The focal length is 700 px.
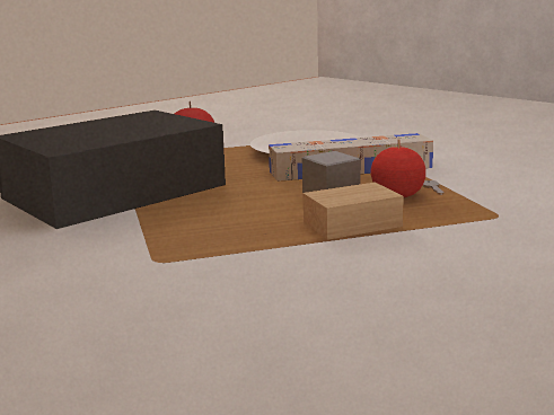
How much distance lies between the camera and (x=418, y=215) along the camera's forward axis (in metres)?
0.734

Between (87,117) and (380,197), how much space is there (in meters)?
0.804

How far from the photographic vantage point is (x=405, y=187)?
767mm

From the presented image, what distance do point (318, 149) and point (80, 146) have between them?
0.958ft

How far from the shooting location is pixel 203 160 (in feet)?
2.722

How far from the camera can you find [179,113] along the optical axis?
3.260 feet

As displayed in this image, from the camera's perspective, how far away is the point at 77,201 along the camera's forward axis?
2.396 feet

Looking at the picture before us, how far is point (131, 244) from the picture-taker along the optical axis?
0.678 meters

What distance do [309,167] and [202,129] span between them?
138mm

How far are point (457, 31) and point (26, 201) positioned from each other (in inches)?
40.19

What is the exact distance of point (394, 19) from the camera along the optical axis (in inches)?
61.94

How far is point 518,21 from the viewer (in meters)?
1.349

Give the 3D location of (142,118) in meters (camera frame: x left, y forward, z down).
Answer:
(0.172, 0.883, -0.113)

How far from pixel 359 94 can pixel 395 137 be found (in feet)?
1.976

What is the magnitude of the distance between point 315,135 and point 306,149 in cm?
20.1

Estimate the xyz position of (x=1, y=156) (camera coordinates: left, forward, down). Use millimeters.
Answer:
(318, 798, -59)

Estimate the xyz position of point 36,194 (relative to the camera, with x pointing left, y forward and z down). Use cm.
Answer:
(25.7, 74.2, -1.4)

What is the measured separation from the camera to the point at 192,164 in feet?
2.689

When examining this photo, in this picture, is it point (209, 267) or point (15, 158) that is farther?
point (15, 158)
